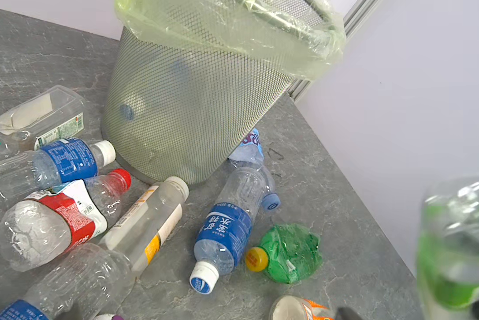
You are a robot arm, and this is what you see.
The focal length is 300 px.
The span of the blue-labelled bottle seen at <225, 232> from edge to edge is 63 mm.
The camera's distance to the yellow cap seen at <254, 257> comes out to 410 mm.
The blue-labelled bottle seen at <225, 232> appears at a camera distance of 388 mm.
